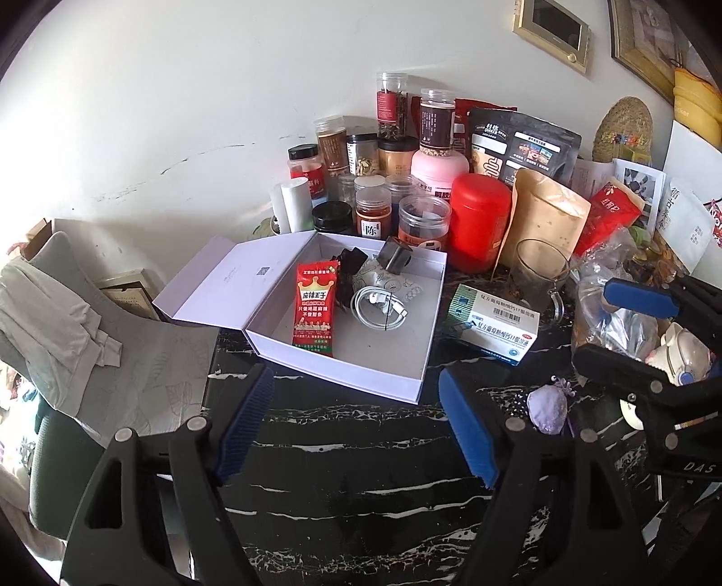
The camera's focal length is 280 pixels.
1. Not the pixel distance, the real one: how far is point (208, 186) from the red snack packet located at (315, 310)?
approx 50.0 centimeters
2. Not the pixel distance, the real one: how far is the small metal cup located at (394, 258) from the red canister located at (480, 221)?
approx 16.4 centimeters
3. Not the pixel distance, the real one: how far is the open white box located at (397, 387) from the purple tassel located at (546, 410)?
approx 20.8 centimeters
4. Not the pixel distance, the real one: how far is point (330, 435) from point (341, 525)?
approx 12.3 centimeters
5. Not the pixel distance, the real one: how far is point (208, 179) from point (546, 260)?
approx 77.7 centimeters
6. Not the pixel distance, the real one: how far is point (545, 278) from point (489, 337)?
approx 11.9 centimeters
